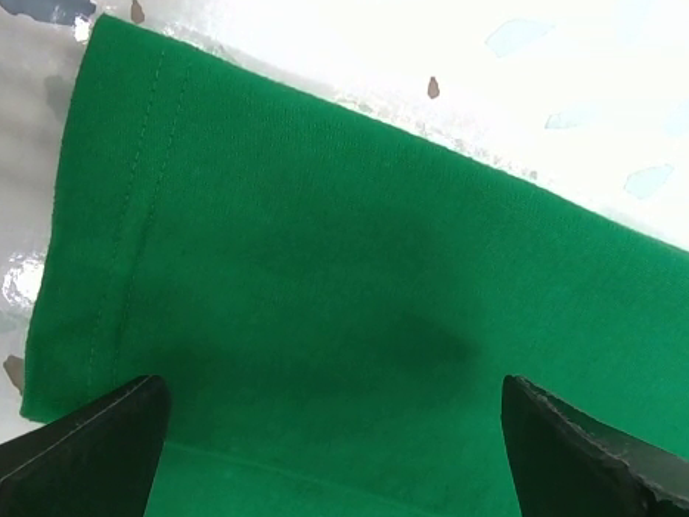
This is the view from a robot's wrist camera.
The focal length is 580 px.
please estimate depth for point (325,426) That's 16.1 centimetres.
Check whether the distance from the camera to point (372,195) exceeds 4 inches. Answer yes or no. yes
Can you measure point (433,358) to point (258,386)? My estimate is 4.9 centimetres.
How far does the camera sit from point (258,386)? Around 15.6 centimetres.
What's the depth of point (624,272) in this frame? The depth is 16.1 centimetres.
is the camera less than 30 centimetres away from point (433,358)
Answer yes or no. yes
